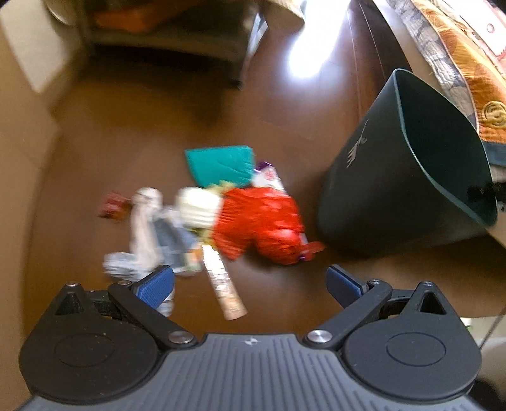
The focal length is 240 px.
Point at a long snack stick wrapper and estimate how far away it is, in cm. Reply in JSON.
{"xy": [223, 285], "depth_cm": 39.6}
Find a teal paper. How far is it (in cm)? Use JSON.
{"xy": [221, 164], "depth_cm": 43.1}
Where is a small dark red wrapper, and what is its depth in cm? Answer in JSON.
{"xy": [112, 205], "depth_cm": 37.8}
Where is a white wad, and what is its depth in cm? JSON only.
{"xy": [199, 209], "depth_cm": 39.5}
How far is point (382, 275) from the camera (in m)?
0.451
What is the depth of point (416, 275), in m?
0.462
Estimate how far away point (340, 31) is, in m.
0.858
